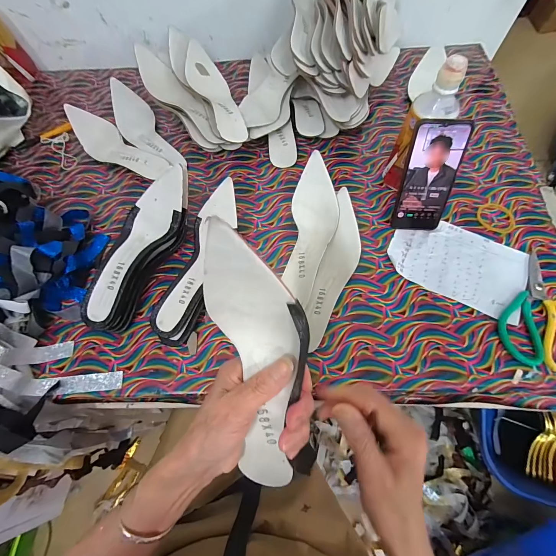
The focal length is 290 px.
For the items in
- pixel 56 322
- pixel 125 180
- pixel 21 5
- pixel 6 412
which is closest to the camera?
pixel 6 412

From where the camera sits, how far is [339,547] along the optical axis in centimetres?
40.4

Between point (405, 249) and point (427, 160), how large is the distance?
135mm

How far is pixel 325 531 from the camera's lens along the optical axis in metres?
0.41

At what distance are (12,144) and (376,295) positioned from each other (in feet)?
2.64

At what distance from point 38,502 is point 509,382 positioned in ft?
3.93

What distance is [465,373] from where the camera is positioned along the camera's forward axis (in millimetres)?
398

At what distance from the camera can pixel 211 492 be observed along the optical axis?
421mm

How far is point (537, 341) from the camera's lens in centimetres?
40.6

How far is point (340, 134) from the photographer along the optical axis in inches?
23.48

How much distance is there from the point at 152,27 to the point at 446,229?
78.9cm

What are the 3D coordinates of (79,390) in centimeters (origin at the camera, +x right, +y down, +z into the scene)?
(-27.7, 15.6, 40.3)

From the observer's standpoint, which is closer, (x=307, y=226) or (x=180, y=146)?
(x=307, y=226)

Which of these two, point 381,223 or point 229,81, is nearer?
point 381,223

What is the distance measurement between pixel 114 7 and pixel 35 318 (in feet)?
2.33

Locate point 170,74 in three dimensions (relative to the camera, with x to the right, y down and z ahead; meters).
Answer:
(-0.218, -0.414, 0.591)

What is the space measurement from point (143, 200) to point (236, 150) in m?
0.24

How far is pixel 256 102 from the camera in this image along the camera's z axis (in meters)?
0.58

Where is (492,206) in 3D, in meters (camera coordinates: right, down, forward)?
(0.371, -0.124, 0.503)

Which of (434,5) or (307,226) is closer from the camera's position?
(307,226)

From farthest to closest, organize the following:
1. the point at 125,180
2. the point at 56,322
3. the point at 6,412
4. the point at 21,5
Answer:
the point at 21,5 → the point at 125,180 → the point at 56,322 → the point at 6,412

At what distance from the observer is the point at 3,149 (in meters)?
0.60

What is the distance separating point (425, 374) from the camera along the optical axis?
399mm
